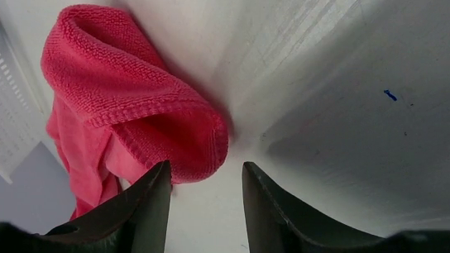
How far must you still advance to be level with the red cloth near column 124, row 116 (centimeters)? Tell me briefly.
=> About 1.5 cm along the axis.
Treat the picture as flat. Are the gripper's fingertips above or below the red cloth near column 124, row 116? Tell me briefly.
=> The gripper's fingertips appear below the red cloth near column 124, row 116 in the picture.
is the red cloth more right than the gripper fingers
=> no
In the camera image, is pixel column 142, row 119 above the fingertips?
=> Yes.
